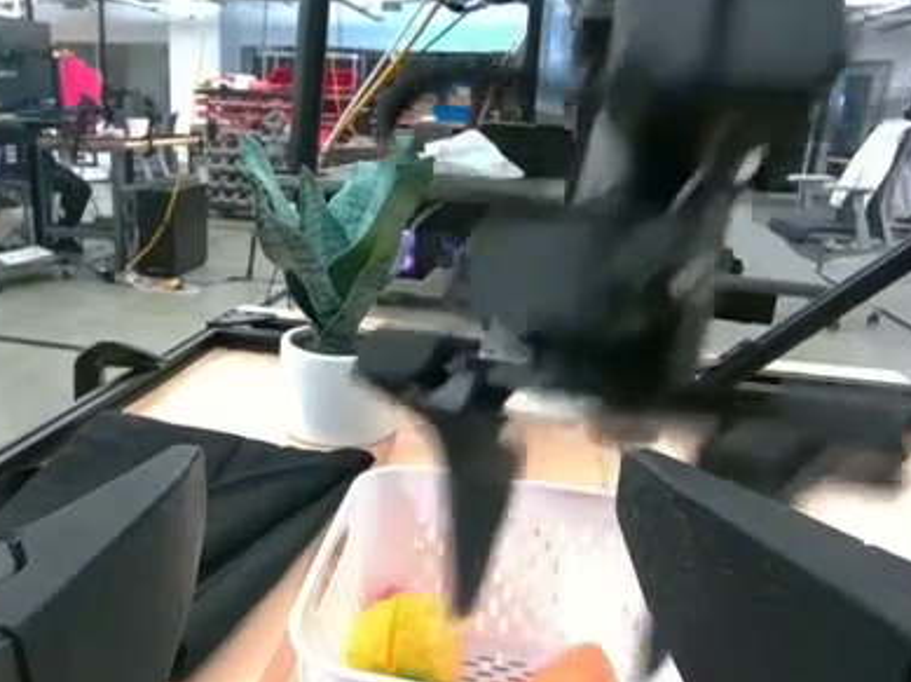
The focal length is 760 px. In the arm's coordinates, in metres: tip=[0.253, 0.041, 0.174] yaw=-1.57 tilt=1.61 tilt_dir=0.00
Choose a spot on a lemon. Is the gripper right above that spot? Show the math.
Lemon: at (396, 636)
Where the gripper would land: below the image
Offset right in the image ≈ 0.016 m
Offset up in the image ≈ 0.180 m
Image right, in the arm's axes = (cos(yaw), sin(yaw)) = (cos(-1.57), sin(-1.57)) = (0.001, -1.000)
Image up, in the arm's axes = (-sin(yaw), cos(yaw)) = (1.000, 0.001)
Move = offset right × image right + offset up × image up = 0.016 × (0.001, -1.000) + 0.180 × (1.000, 0.001) = (0.180, -0.016) m
New position = tip + move = (0.253, 0.041) + (0.180, -0.016) = (0.433, 0.025) m
Length of the move = √(0.180² + (-0.016)²) = 0.181 m
Lined up (within 0.02 m)? 0.181 ≥ 0.02, so no
